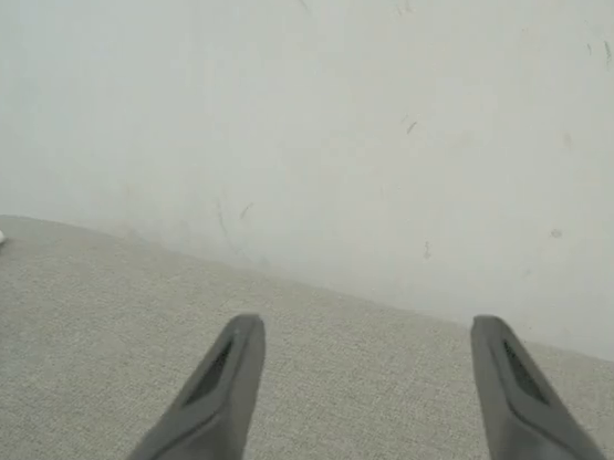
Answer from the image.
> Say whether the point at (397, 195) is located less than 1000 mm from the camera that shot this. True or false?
true
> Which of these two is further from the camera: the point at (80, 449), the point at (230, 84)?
The point at (230, 84) is farther.
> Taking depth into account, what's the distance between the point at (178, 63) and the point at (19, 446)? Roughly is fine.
Approximately 454 mm.
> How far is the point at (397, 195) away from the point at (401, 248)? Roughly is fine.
Close to 62 mm.
